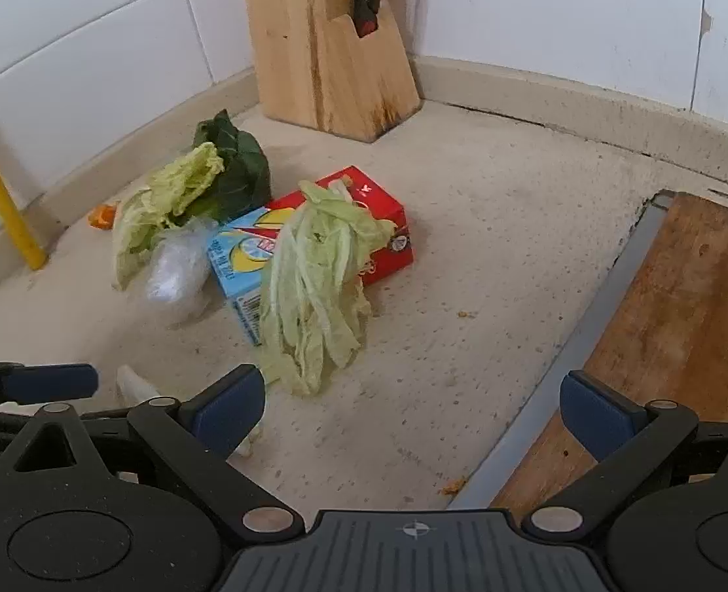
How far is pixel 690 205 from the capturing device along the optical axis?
23.4 centimetres

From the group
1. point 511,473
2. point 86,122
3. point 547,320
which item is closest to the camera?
point 511,473

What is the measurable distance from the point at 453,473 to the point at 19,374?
7.94 inches

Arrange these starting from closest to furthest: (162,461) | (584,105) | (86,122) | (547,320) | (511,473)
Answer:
(162,461)
(511,473)
(547,320)
(584,105)
(86,122)

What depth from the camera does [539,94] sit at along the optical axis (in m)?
0.353

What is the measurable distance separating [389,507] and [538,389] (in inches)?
3.24

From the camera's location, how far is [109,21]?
373 millimetres

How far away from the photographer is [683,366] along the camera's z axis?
0.170 meters

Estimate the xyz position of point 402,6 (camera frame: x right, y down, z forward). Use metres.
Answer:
(0.031, -0.272, 0.402)

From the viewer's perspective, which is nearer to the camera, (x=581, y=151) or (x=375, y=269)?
(x=375, y=269)

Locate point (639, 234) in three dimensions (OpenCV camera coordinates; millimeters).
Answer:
(161, -34, 254)

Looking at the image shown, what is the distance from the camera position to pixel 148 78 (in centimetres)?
43.2

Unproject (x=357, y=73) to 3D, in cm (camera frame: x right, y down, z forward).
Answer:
(-0.9, -18.1, 37.1)

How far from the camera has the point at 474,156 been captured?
35.2 centimetres

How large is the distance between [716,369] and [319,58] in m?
0.361

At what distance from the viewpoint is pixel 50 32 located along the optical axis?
1.101 ft

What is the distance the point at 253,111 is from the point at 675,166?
0.424 m

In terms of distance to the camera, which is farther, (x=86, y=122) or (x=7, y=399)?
(x=86, y=122)

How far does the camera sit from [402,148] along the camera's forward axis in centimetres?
38.0

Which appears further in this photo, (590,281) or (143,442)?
(590,281)

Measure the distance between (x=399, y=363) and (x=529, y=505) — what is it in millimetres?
101

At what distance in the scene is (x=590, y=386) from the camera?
0.104 metres

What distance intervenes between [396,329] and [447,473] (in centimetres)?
8.5
